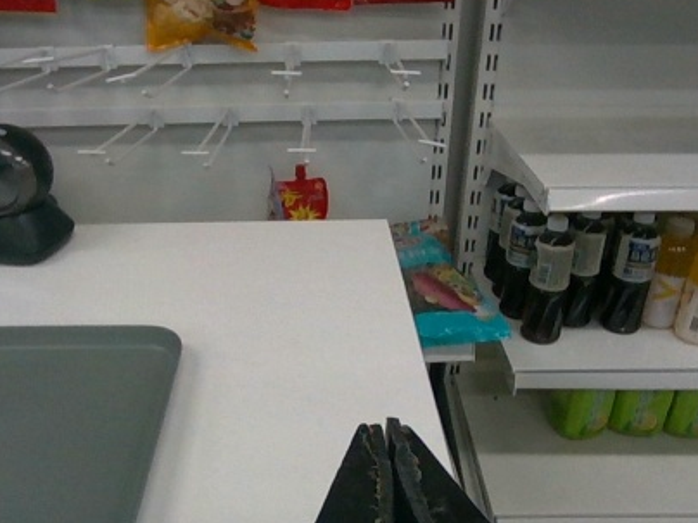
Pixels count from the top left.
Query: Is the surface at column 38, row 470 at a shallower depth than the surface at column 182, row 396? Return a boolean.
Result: True
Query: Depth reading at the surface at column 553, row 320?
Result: 109.6cm.
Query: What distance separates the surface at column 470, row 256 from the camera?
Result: The camera is 130.9cm from the surface at column 470, row 256.
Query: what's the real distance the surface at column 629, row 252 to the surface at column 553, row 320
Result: It's about 15.3cm.
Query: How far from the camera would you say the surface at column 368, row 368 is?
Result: Estimated at 55.2cm.
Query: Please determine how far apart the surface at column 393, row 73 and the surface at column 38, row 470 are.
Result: Roughly 90.0cm in a straight line.
